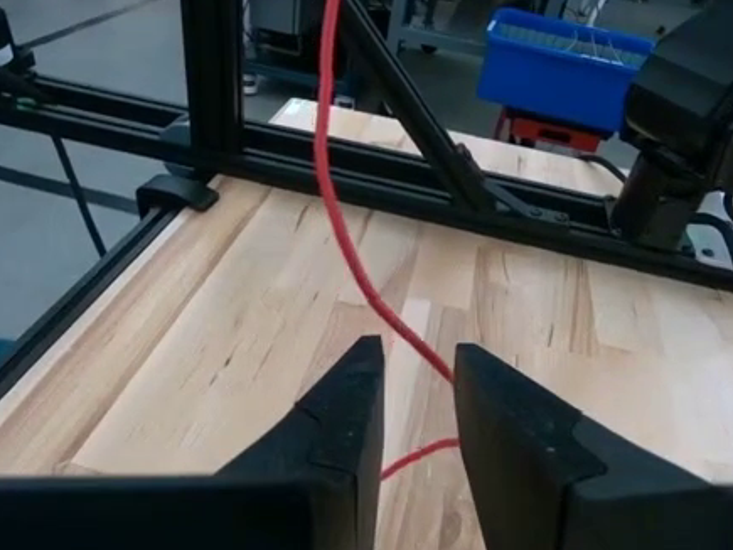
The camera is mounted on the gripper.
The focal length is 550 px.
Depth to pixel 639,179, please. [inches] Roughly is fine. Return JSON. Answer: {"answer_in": 16}
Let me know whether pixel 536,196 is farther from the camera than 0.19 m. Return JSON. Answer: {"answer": true}
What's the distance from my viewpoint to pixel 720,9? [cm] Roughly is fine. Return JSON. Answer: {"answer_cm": 34}
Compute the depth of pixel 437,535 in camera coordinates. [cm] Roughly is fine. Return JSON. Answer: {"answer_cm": 25}
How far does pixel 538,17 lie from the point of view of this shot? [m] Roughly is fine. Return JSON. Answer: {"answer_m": 1.85}
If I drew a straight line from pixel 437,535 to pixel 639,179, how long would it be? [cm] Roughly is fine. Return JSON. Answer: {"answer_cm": 30}
